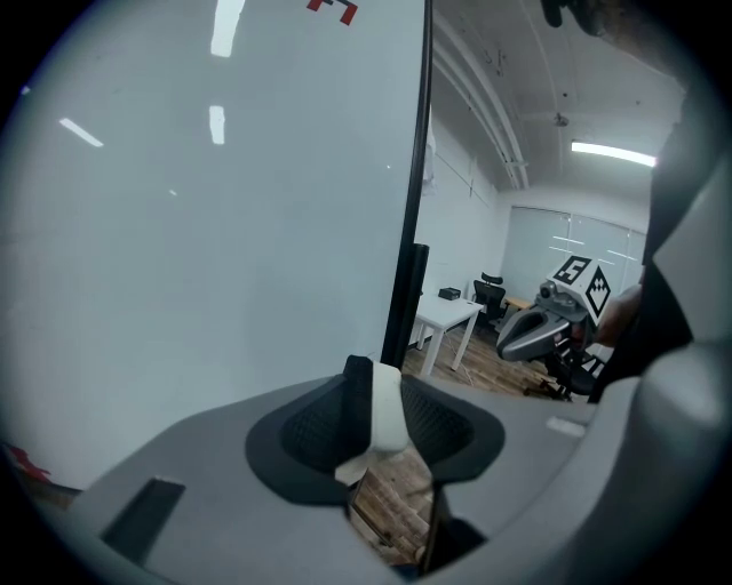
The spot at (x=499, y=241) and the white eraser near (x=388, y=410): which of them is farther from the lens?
the spot at (x=499, y=241)
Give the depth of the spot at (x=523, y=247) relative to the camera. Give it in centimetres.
241 centimetres
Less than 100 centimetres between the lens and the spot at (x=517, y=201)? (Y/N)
N
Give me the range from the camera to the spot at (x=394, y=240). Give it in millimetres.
173 millimetres
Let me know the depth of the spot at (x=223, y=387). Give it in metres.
0.10 metres
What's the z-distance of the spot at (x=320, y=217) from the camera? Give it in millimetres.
120 millimetres
